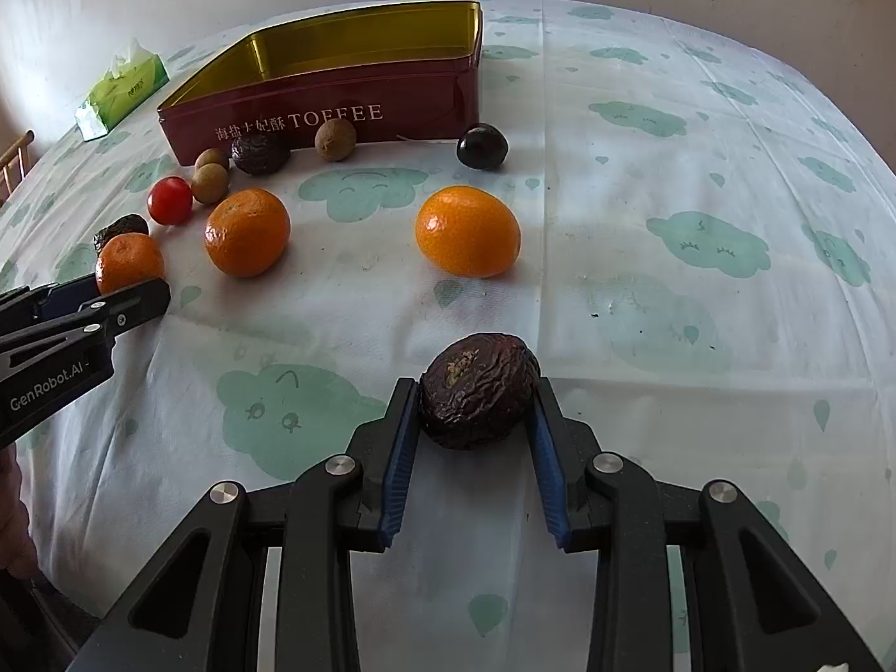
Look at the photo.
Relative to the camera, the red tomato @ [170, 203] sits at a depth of 18 cm.
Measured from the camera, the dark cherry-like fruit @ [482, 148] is 19 cm away.
